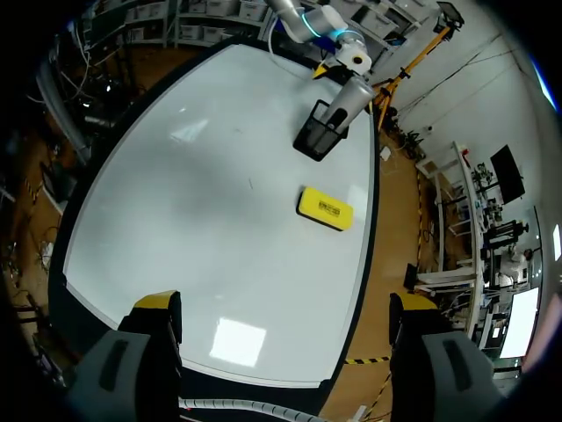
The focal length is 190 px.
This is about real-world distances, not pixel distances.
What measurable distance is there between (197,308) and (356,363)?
1492 mm

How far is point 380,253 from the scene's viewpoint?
139.5cm

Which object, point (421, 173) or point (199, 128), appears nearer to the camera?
point (199, 128)

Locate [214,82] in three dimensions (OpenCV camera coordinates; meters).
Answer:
(-0.186, -0.348, 0.368)

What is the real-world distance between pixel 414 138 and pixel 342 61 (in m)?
2.638

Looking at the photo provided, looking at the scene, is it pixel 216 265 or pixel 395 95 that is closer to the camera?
pixel 216 265

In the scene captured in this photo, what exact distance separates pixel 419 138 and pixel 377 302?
2.430 metres

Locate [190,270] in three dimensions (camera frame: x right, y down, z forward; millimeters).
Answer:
(-148, 86, 252)

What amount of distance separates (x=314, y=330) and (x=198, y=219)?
0.280 m

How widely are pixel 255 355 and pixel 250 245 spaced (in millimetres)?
193

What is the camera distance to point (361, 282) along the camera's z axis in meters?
0.347

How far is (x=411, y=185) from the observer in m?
1.834

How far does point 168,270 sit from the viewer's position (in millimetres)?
239

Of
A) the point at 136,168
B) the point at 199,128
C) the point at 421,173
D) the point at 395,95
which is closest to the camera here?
the point at 136,168

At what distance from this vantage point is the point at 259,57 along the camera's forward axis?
46.1 centimetres

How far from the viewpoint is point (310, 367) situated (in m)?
0.261

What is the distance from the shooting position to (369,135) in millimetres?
499

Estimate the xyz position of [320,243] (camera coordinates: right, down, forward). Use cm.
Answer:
(6.6, 5.2, 33.9)

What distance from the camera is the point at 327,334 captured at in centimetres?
29.2

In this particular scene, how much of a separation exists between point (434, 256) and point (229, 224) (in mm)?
2424

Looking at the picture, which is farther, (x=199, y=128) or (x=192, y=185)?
(x=199, y=128)

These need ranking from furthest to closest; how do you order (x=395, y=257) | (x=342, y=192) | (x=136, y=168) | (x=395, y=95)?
(x=395, y=95)
(x=395, y=257)
(x=342, y=192)
(x=136, y=168)

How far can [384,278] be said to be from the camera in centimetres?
134.2
